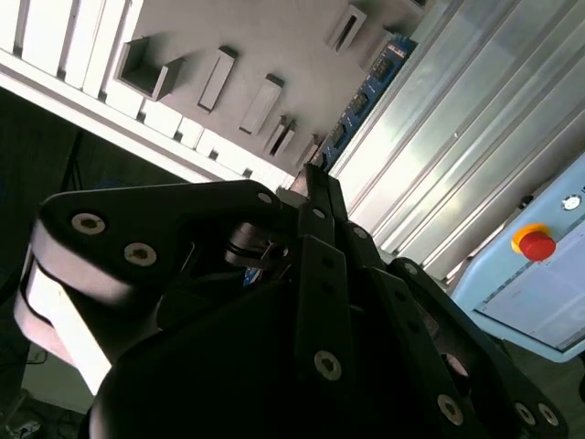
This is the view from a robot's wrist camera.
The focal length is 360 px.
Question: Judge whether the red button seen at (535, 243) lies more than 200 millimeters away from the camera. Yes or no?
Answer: yes

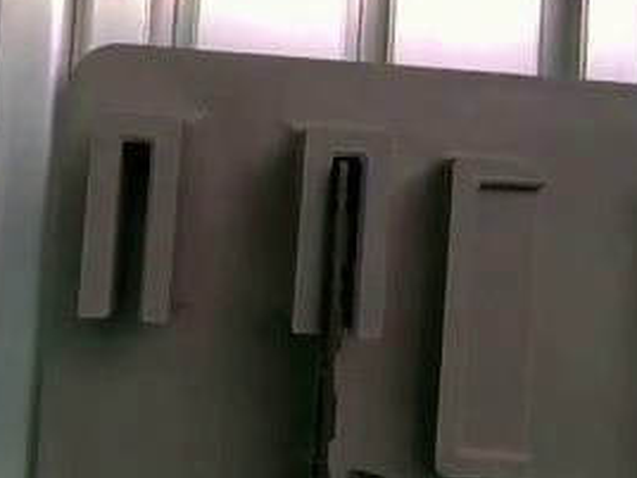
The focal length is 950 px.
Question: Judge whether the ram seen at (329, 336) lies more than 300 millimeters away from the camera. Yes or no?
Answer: no

